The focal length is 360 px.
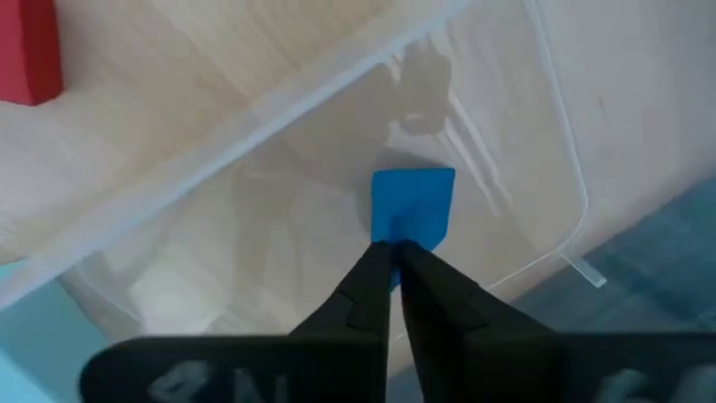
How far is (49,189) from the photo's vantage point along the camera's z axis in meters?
0.113

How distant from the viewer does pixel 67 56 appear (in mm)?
98

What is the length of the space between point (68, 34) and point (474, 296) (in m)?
0.121

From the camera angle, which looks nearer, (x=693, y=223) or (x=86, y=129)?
(x=86, y=129)

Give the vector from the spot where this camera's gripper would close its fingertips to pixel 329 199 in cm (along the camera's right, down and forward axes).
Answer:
(-2.0, -1.8, 2.2)

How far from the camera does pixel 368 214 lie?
0.449 feet

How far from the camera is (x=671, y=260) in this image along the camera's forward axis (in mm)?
176

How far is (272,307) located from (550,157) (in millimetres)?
126

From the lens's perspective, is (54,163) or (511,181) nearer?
(54,163)

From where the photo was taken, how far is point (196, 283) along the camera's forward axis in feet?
0.453

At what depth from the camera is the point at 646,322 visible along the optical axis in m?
0.184

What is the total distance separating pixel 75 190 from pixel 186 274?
4.6 cm

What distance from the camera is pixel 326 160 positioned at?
0.406 ft

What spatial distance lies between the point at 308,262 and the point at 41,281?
93 millimetres

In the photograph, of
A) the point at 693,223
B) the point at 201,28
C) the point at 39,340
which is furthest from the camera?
the point at 693,223

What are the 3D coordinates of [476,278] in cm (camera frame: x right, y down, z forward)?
(5.3, 3.6, 16.1)

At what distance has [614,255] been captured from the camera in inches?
6.68

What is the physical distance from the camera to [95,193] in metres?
0.116

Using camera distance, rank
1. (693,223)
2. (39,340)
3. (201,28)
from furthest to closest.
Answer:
(693,223)
(39,340)
(201,28)

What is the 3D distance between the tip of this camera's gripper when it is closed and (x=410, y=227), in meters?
0.017

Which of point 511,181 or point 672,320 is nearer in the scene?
point 511,181

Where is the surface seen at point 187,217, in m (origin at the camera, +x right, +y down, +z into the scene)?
(-0.058, 0.007, 0.124)

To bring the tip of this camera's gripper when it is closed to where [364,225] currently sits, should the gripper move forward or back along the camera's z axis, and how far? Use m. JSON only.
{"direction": "forward", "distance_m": 0.030}

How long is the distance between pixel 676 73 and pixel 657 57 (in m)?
0.012

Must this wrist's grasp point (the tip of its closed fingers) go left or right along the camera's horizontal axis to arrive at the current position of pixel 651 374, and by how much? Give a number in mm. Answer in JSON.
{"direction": "right", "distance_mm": 17}

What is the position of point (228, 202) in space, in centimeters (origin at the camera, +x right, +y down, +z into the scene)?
(-4.4, 0.1, 12.4)

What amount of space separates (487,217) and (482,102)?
1.90 inches
